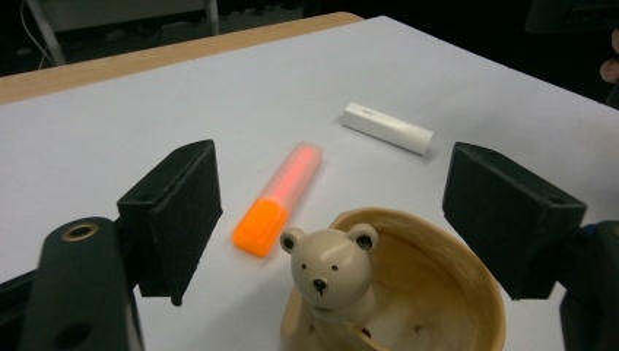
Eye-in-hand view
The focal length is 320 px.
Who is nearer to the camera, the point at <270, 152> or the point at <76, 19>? the point at <270, 152>
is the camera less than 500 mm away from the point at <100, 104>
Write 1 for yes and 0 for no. 1
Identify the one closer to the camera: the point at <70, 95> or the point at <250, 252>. the point at <250, 252>
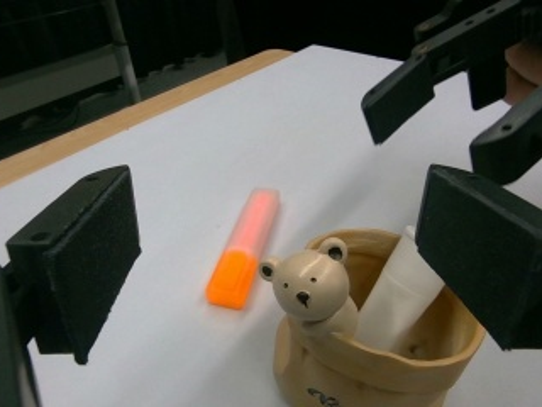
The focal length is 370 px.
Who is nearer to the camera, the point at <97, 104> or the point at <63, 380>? the point at <63, 380>
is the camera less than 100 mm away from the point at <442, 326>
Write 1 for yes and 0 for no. 0
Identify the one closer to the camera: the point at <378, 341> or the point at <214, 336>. the point at <378, 341>
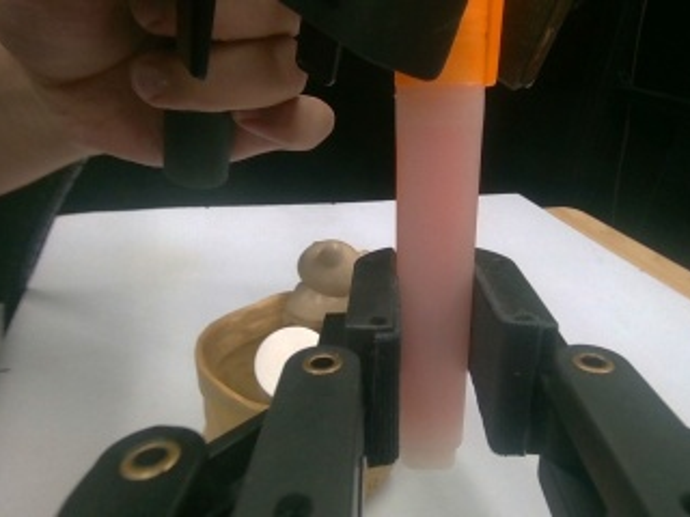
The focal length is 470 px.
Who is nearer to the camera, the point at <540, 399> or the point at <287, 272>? the point at <540, 399>
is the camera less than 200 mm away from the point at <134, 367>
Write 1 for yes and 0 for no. 0
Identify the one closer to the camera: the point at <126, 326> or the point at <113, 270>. the point at <126, 326>
